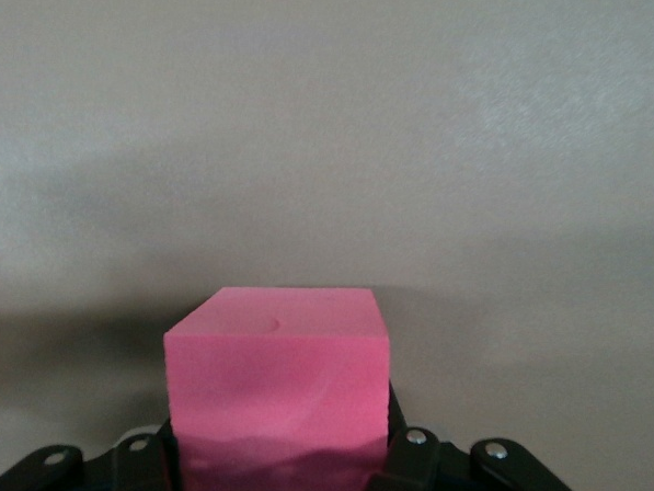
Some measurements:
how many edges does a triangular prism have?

A triangular prism has nine edges.

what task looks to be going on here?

gripping or picking up a block

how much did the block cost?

I can't tell the block's price from a photo.

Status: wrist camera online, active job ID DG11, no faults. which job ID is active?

The active job ID is DG11.

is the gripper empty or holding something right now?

It's holding something, with a jaw on either side of it.

Find the distance between pixel (503, 368) and the camera. Use inches.

7.7

